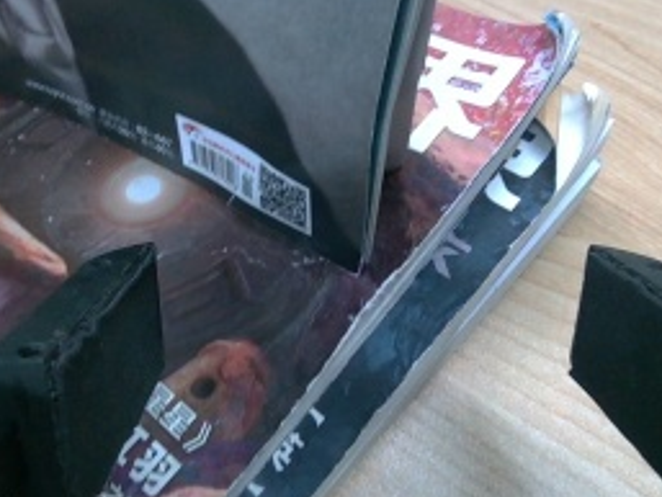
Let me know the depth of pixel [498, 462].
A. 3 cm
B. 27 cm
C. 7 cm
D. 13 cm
D
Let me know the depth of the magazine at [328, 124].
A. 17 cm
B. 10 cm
B
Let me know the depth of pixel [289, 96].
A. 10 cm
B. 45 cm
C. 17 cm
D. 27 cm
A
